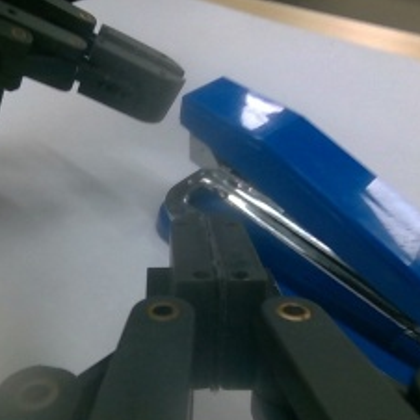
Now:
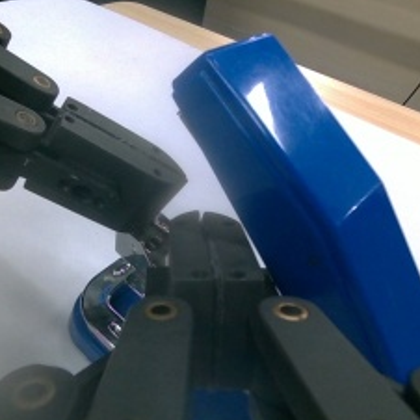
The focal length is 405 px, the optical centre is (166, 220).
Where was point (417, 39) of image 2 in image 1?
out of view
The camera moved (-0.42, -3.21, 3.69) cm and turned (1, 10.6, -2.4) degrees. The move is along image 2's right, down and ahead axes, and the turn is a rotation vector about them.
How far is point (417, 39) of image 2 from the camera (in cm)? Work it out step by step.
Same point in image 1: out of view, so can't triangulate
Estimated depth ~ 111.0 cm
